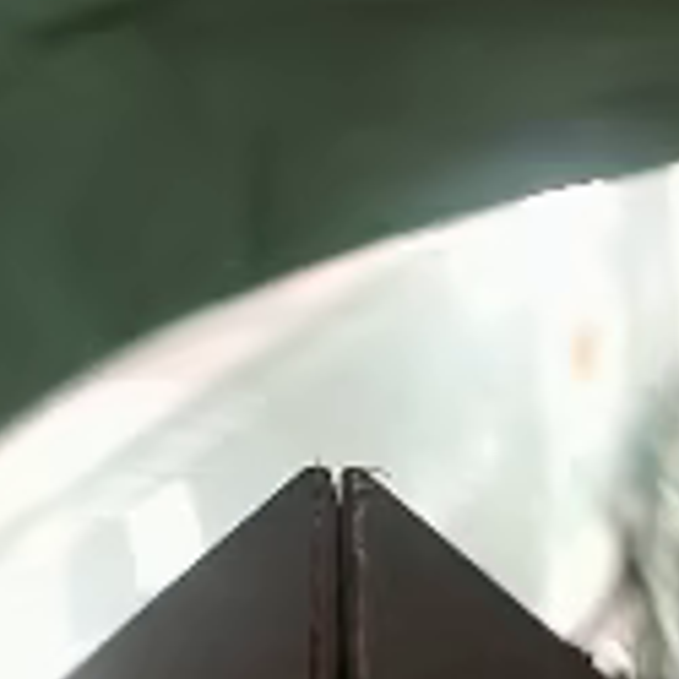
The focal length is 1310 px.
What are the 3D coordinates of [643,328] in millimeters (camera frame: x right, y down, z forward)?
(190, -7, 814)

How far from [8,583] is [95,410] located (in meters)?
0.060

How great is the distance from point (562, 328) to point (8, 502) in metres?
0.394

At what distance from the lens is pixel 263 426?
497 millimetres

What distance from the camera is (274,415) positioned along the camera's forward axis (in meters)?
0.501

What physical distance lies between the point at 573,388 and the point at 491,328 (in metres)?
0.110

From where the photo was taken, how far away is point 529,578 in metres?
0.700

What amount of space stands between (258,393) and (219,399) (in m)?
0.022

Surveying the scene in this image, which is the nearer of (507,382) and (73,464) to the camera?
(73,464)

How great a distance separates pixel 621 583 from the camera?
810mm

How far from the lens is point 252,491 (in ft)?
1.615

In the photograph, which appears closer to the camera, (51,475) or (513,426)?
(51,475)

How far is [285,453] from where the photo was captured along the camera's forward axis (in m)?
0.508

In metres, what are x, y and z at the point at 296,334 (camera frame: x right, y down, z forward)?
(-0.017, -0.002, 0.508)

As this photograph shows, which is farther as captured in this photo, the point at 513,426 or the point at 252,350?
the point at 513,426

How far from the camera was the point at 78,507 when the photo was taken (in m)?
0.418

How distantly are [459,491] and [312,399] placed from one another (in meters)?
0.137

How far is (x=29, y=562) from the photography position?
0.403 metres

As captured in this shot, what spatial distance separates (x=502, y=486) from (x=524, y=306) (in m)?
0.093

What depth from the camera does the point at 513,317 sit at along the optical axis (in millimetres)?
665

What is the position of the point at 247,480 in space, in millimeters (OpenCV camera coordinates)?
(-34, 53, 490)
